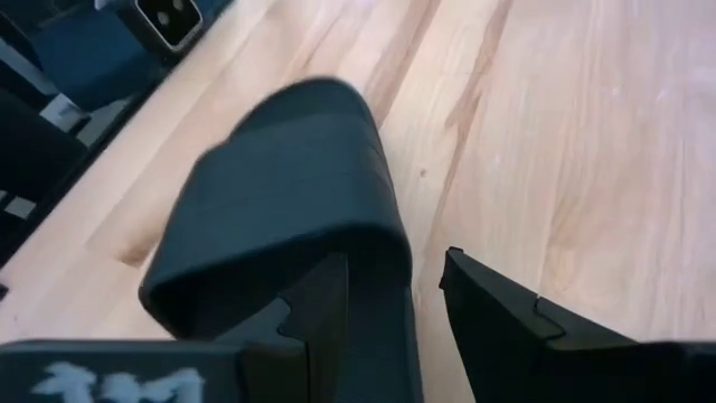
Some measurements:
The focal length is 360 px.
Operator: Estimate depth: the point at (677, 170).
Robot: About 15.5 cm
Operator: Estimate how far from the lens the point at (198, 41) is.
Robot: About 29.9 cm
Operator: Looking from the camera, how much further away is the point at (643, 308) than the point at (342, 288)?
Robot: About 4.4 cm
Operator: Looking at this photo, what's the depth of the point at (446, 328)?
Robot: About 14.5 cm
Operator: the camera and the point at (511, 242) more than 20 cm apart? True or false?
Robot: False
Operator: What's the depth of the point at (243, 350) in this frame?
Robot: About 3.5 cm
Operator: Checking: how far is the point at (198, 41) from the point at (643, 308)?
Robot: About 34.0 cm
